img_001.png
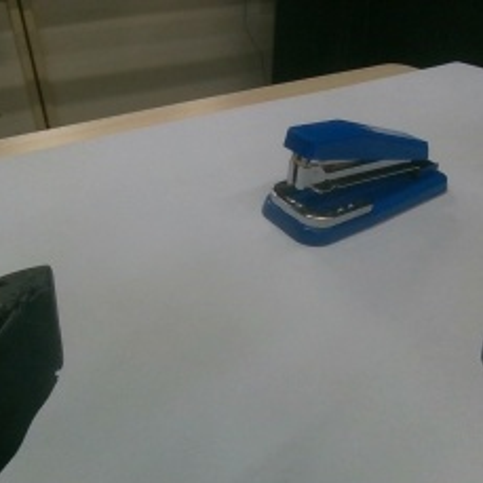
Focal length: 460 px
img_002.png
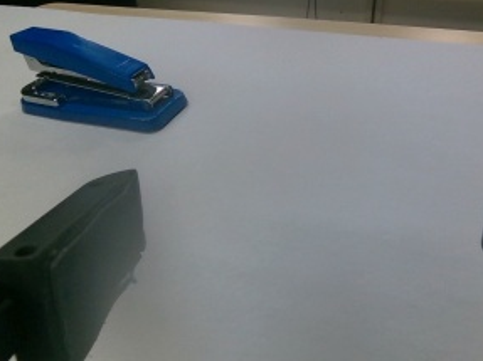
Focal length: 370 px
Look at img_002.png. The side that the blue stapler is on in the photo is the left.
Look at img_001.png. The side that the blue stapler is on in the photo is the right.
